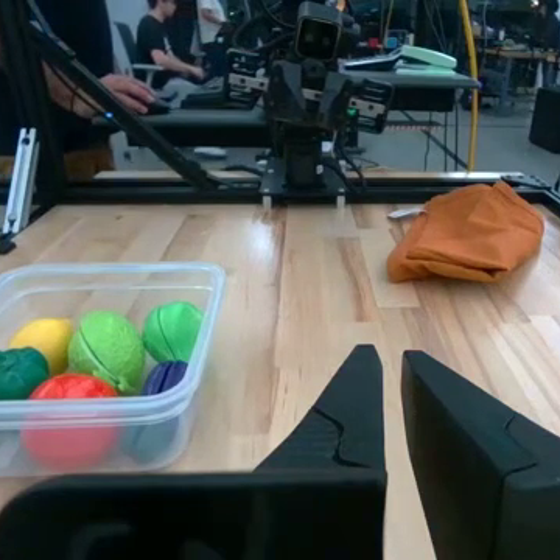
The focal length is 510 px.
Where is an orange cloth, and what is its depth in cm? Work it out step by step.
Pixel: (473, 235)
Edge pixels: (409, 231), (543, 231)
Size in pixels = 543 − 409 = 134 px
True size ≈ 16.5 cm
Distance = focal length × true size / size in pixels = 510 × 16.5 / 134 = 62.8 cm
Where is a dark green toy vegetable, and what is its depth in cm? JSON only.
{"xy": [0, 375], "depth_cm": 29.9}
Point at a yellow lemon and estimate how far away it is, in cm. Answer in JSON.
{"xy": [45, 333], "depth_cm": 35.5}
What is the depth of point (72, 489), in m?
0.035
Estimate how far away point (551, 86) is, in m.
4.545
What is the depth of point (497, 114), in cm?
561.1
